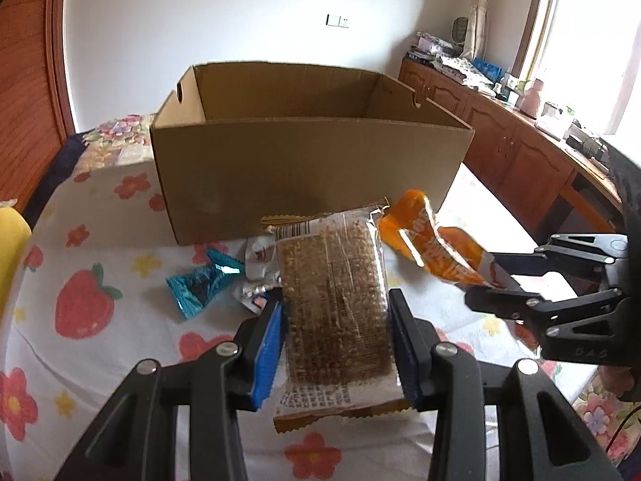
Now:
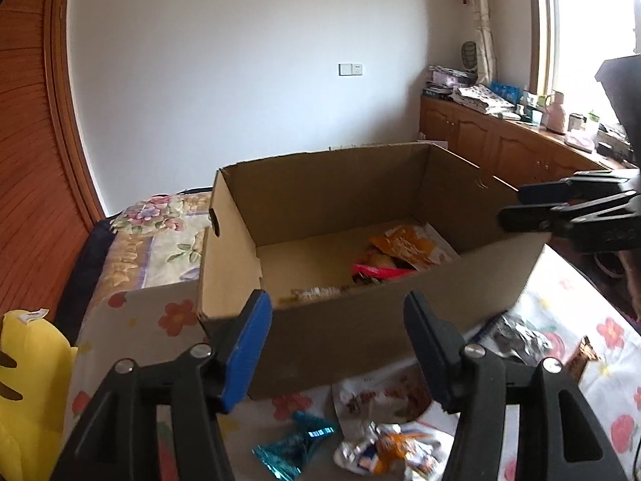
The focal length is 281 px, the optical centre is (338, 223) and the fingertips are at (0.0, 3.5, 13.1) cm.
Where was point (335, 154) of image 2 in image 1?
[289, 66]
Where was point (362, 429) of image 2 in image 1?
[263, 271]
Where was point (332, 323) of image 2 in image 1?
[252, 148]
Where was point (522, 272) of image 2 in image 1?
[440, 175]
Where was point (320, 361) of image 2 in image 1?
[238, 197]
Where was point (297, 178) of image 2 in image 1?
[253, 79]
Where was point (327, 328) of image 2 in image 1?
[248, 153]
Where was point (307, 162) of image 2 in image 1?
[264, 69]
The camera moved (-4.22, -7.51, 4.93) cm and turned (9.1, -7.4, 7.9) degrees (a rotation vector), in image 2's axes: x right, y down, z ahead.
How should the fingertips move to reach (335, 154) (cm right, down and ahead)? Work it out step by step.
Match in image 1: (289, 66)
Lens distortion: too large to triangulate
Estimated depth: about 35.7 cm
Right of the camera = (x - centre x) * depth / focal length = (335 - 338) * 35.7 / 281 = -0.4 cm
Down from the camera = (y - centre y) * depth / focal length = (154 - 223) * 35.7 / 281 = -8.8 cm
Offset = (right, down, depth) - fingertips = (-0.4, -8.8, 35.7) - (0.0, 3.5, 13.1) = (-0.4, -12.3, 22.6) cm
Between the fingers? no
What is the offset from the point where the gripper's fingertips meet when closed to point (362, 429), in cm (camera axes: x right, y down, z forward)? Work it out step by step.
Match in image 1: (263, 271)
Lens distortion: too large to triangulate
Estimated depth: about 17.2 cm
Right of the camera: about 1.8 cm
Down from the camera: about 15.9 cm
Offset = (right, down, depth) - fingertips = (1.8, 15.9, 17.2) - (0.0, 3.5, 13.1) = (1.8, 12.4, 4.1) cm
Between the fingers? no
